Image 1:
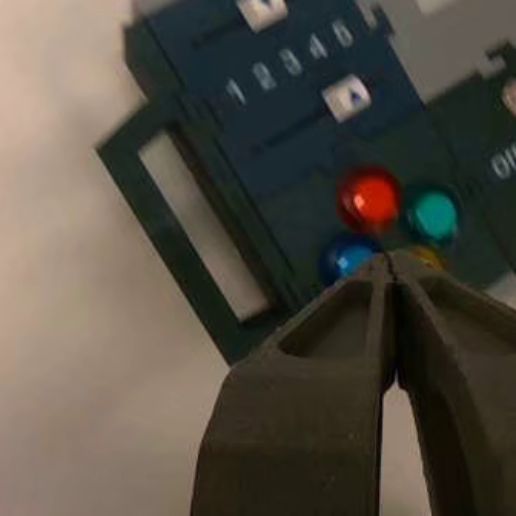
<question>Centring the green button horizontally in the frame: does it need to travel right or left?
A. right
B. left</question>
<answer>B</answer>
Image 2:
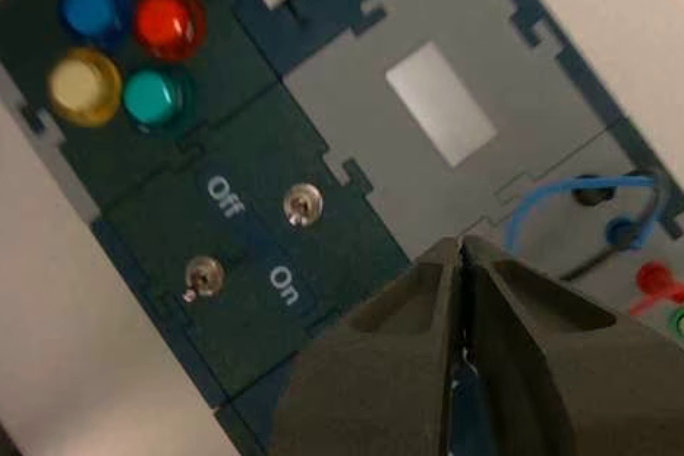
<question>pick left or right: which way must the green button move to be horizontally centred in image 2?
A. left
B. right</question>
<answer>B</answer>
